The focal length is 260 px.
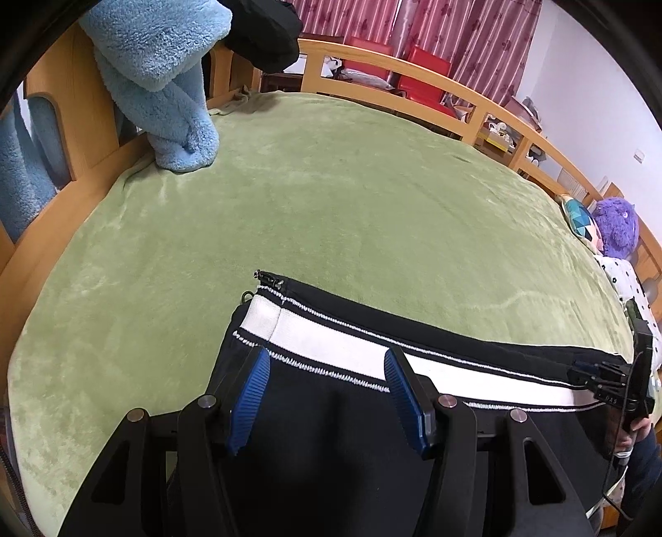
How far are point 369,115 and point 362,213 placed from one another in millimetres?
599

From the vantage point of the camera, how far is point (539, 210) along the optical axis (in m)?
0.691

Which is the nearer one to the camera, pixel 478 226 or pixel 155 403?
pixel 155 403

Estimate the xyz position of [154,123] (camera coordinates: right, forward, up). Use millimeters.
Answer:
(-282, 291, 244)

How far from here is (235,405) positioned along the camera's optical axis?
72mm

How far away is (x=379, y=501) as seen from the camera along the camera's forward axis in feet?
0.397

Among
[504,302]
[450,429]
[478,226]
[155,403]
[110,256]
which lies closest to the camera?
[450,429]

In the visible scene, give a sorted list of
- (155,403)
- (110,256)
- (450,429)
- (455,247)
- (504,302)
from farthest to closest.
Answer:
(455,247) > (504,302) > (110,256) > (155,403) > (450,429)

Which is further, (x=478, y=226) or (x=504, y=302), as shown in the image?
(x=478, y=226)

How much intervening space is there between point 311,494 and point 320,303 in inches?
5.88

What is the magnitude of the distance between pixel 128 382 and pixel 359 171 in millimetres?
476

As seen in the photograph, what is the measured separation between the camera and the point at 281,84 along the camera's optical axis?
1.357 metres

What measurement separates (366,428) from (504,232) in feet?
1.678

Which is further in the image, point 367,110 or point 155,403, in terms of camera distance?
point 367,110

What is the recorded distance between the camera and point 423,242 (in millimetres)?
350

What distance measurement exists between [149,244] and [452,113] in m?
1.989

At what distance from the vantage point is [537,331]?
288mm

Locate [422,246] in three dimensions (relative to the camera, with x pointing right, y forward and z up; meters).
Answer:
(0.129, 0.345, 0.032)

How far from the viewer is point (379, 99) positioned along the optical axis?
80.5 centimetres

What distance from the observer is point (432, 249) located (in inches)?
13.69

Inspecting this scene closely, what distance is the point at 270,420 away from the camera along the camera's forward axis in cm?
14.9

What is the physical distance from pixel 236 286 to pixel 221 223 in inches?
4.03

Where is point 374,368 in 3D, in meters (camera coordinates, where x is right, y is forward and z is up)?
(0.035, 0.187, -0.078)
